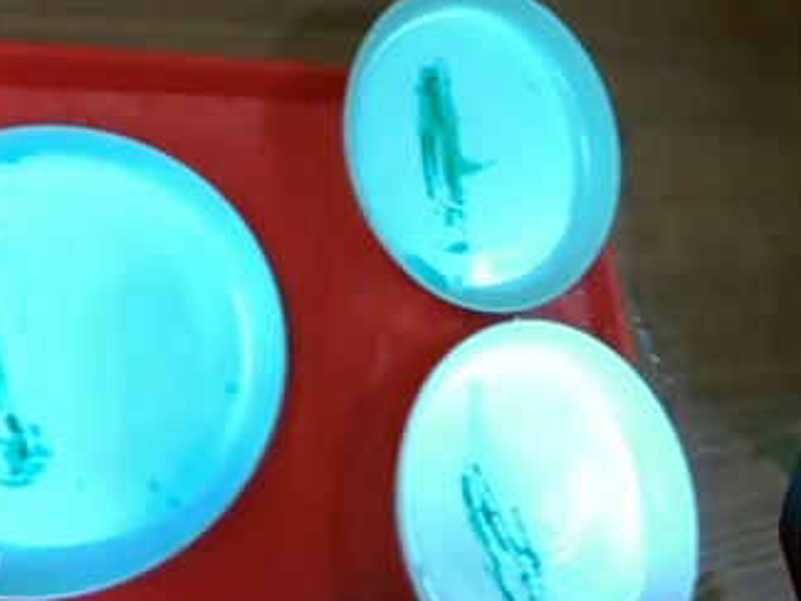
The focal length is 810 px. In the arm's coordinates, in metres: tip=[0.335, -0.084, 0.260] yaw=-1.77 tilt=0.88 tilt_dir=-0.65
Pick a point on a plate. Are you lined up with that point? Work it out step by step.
Plate: at (40, 317)
Spot straight below the gripper: (69, 466)
Gap right in the image ≈ -0.018 m
Gap up in the image ≈ 0.060 m
Image right, in the arm's axes = (cos(yaw), sin(yaw)) = (cos(-1.77), sin(-1.77)) = (-0.198, -0.980)
Image up, in the arm's axes = (-sin(yaw), cos(yaw)) = (0.980, -0.198)
Move = gap right × image right + gap up × image up = -0.018 × (-0.198, -0.980) + 0.060 × (0.980, -0.198) = (0.062, 0.006) m
Goal = tip + move = (0.335, -0.084) + (0.062, 0.006) = (0.397, -0.078) m
Distance to move = √(0.062² + 0.006²) = 0.062 m
Lined up (within 0.02 m)? 0.062 ≥ 0.02, so no
